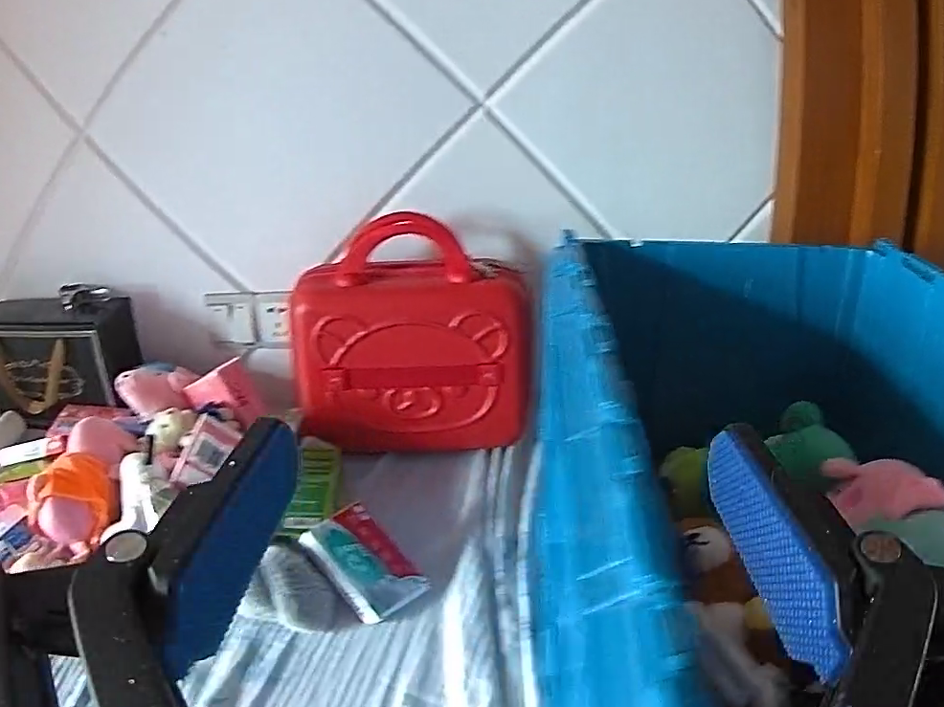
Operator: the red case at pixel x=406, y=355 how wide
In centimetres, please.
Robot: 27.9 centimetres.
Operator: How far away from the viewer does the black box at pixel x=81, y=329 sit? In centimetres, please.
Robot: 65.1 centimetres.
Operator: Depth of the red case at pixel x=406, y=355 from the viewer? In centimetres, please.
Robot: 66.4 centimetres.
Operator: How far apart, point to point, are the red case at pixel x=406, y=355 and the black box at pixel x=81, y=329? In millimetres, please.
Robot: 460 millimetres.
